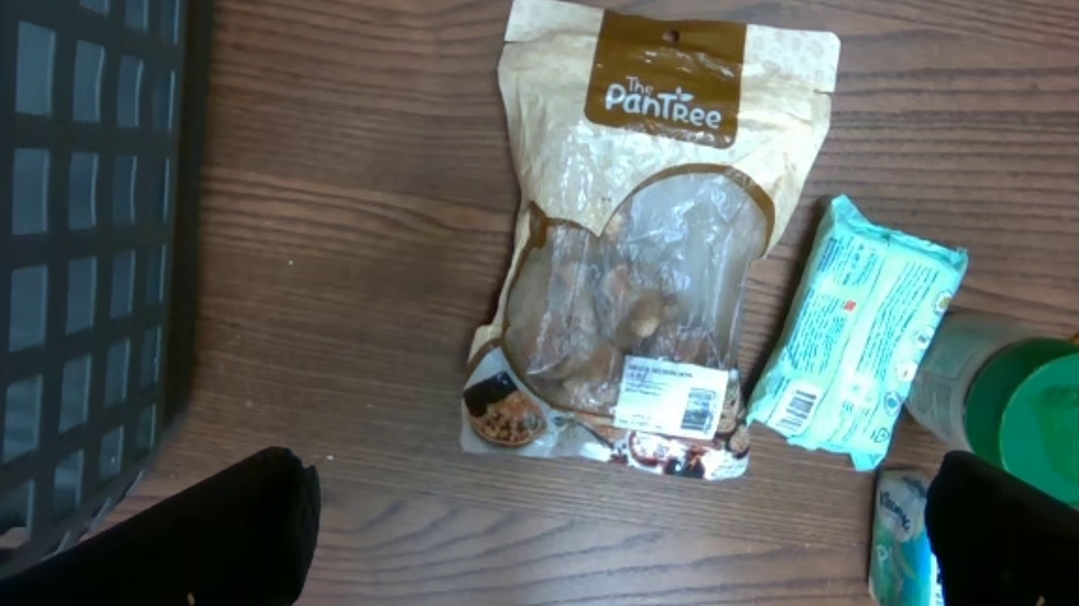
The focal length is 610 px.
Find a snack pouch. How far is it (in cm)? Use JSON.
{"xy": [668, 111], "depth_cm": 27.5}
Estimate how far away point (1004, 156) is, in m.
0.31
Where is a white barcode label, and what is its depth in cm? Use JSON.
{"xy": [672, 393], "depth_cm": 28.5}
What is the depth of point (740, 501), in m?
0.33
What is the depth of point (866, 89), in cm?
30.6
